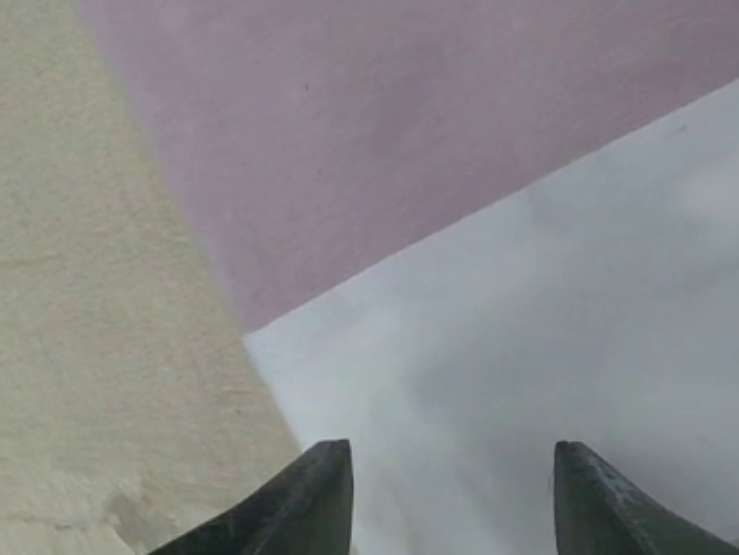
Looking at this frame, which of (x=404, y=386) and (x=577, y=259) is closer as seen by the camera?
(x=577, y=259)

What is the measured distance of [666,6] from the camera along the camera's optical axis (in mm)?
138

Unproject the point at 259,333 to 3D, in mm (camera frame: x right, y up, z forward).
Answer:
(-23, -12, 189)

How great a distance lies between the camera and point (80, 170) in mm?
198

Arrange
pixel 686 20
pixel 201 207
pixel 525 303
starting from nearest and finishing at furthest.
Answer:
pixel 686 20
pixel 525 303
pixel 201 207

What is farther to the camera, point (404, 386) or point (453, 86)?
point (404, 386)

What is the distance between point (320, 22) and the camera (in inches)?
6.45

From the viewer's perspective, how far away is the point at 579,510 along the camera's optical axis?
11.1 centimetres

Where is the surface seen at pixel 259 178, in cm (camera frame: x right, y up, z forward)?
(-2.2, 2.0, 17.8)

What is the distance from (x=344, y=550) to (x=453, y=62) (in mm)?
86

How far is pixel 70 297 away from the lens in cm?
20.9

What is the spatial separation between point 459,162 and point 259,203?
4.4 cm

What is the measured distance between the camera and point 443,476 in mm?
179

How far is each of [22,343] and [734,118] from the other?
0.17 metres

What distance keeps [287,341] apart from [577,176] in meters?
0.07

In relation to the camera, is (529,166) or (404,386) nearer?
(529,166)

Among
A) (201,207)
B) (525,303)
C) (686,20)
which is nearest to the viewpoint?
(686,20)

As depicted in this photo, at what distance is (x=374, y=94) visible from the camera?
0.535 ft

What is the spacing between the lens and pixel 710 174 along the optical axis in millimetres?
142

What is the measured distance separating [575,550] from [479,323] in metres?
0.06

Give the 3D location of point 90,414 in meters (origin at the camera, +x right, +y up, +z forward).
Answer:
(-0.066, -0.033, 0.216)

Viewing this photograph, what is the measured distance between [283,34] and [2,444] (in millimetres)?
133

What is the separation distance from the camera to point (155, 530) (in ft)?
0.71
